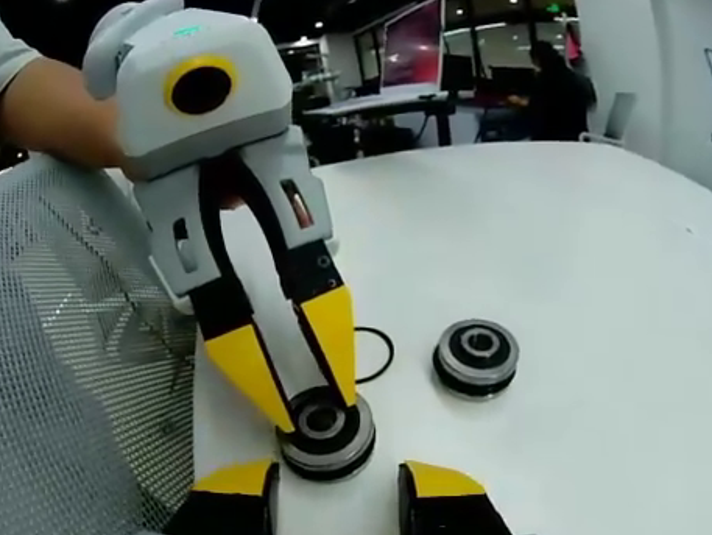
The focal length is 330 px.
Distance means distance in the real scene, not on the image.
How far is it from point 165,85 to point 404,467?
16.5cm

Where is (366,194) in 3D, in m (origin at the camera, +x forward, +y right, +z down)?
(0.413, 0.014, -0.094)

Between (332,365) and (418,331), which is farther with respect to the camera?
(418,331)

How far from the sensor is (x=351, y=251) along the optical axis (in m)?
0.29

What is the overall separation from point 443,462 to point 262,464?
7.6 centimetres

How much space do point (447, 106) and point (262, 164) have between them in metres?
0.67

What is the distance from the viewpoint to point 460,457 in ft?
0.39

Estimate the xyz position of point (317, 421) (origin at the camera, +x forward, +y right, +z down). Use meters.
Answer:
(0.124, -0.016, 0.063)

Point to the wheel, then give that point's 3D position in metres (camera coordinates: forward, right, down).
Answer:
(326, 434), at (0.117, -0.011, 0.065)

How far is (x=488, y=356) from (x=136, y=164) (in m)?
0.18

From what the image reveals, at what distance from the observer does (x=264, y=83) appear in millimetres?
118

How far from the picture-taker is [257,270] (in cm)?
28.0

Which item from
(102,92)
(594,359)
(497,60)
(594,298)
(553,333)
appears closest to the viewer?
(102,92)

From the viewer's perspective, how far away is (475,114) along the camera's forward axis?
174.2 cm

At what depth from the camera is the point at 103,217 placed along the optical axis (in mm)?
206

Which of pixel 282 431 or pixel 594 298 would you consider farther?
pixel 594 298

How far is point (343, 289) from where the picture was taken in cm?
13.2

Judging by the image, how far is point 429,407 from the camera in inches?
5.71
